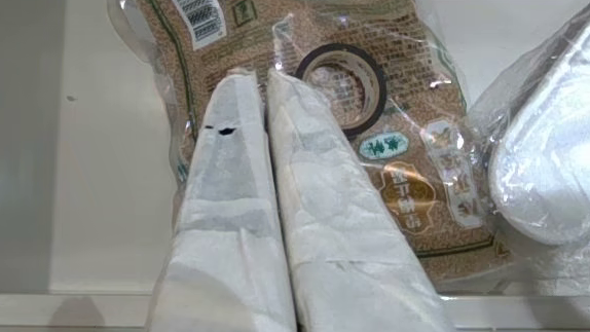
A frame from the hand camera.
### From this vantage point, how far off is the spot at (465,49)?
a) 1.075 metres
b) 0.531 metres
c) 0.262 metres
b) 0.531 metres

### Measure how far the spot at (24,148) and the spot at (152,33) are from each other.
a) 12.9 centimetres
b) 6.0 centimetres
a) 12.9 centimetres

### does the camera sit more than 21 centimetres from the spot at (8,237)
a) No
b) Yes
b) Yes

